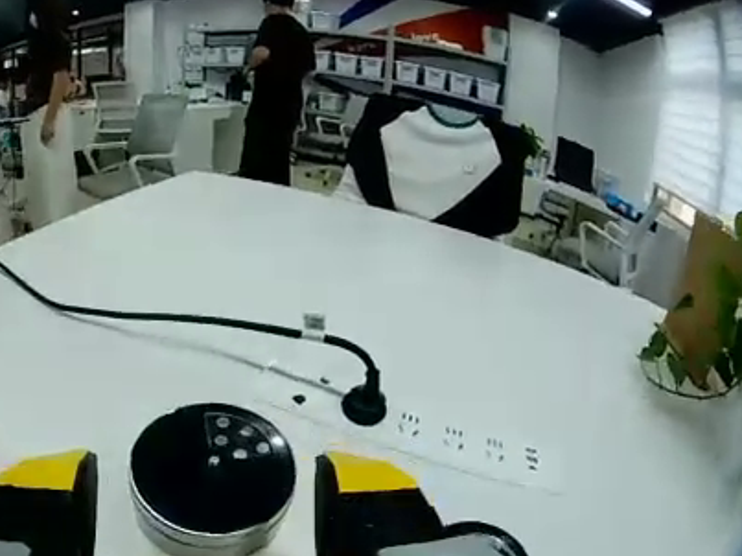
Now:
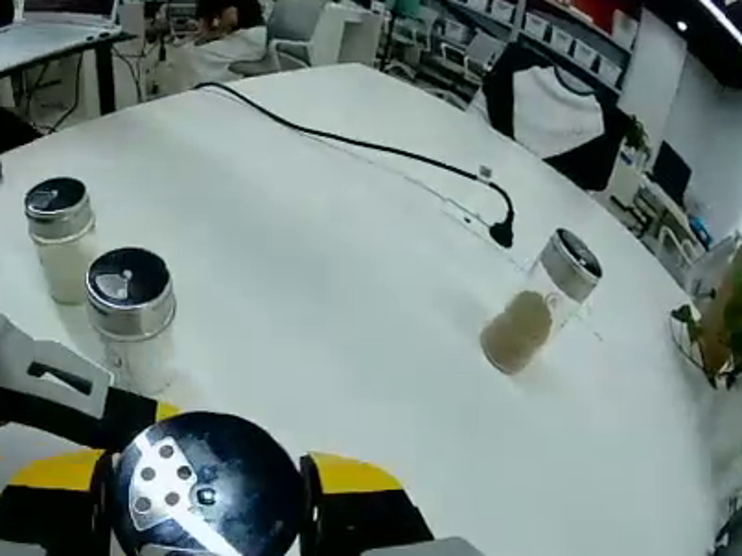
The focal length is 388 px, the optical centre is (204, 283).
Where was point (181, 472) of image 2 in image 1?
out of view
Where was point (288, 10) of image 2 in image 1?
[150, 121]
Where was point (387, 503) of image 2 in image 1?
on the gripper
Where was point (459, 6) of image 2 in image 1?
[329, 75]
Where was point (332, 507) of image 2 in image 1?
on the gripper
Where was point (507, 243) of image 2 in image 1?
[374, 417]
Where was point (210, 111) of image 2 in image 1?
out of view
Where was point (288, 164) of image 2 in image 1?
[16, 378]
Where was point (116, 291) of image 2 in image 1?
out of view
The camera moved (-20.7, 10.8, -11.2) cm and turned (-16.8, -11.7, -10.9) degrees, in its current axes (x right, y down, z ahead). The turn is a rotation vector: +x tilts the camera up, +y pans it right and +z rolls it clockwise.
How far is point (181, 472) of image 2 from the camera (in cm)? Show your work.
Same point in image 1: out of view, so can't triangulate
Estimated depth ≈ 10.1 cm
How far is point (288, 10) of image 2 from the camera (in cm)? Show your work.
Same point in image 1: (150, 121)
Lens distortion: too large to triangulate
Estimated depth ≈ 195.4 cm
